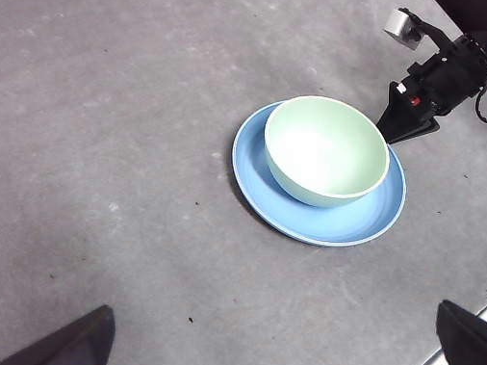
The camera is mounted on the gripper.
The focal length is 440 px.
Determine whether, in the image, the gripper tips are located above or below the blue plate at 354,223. In the image, the gripper tips are below the blue plate at 354,223.
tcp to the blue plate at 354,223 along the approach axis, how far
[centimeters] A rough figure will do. I'd say 33 cm.
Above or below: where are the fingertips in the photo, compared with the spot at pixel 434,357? The fingertips appear above the spot at pixel 434,357 in the photo.
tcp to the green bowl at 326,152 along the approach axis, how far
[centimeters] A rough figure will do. I'd say 41 cm.
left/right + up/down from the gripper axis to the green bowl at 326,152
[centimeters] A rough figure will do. To line the gripper up with the green bowl at 326,152 in its own frame, it should move 6 cm to the right and 5 cm down.
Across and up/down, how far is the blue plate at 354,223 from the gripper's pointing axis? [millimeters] In the gripper's frame, pointing the fingers straight at the blue plate at 354,223 calls for a shift of 82 mm to the right and 108 mm down.
